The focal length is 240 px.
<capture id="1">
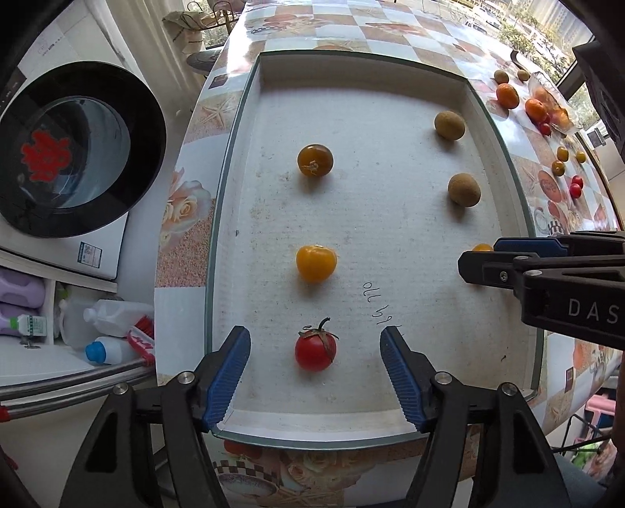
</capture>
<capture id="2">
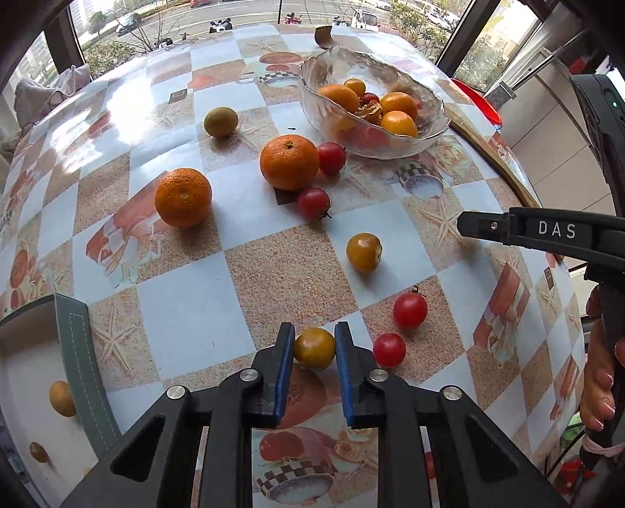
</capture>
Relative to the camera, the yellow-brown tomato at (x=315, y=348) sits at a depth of 111 mm.
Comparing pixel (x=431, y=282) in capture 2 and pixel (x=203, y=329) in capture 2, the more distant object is pixel (x=431, y=282) in capture 2.
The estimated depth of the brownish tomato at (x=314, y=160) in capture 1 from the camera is 139 mm.
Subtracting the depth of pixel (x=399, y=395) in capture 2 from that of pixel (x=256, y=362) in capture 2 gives 23 mm.
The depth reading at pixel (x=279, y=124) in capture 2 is 177 mm.
